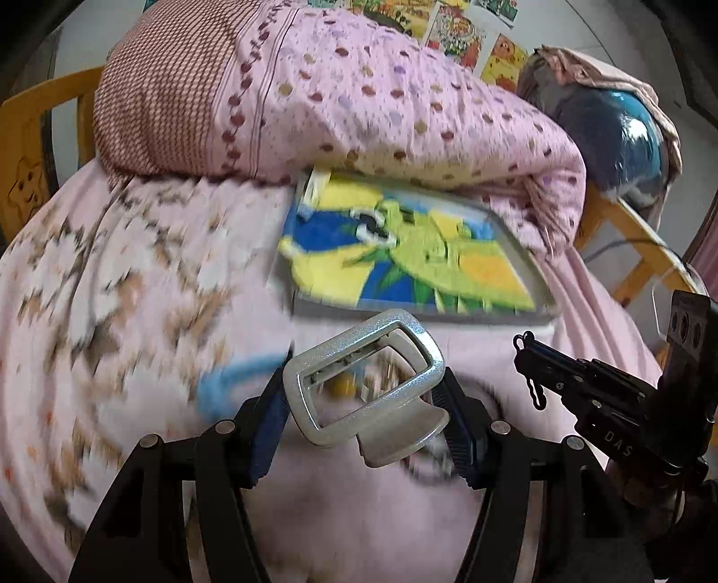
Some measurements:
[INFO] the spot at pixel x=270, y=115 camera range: 254 millimeters
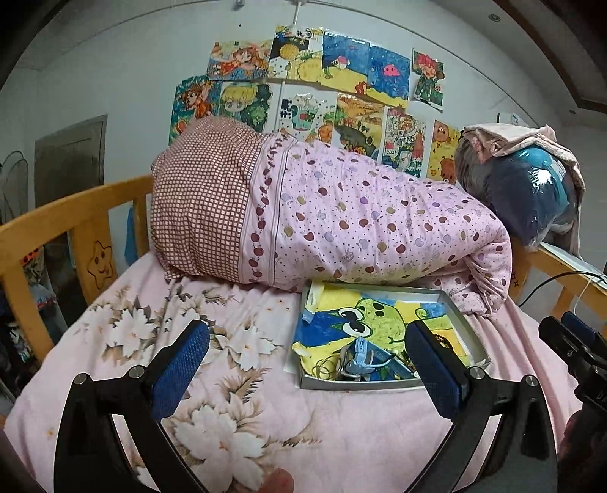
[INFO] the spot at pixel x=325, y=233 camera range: 428 millimeters
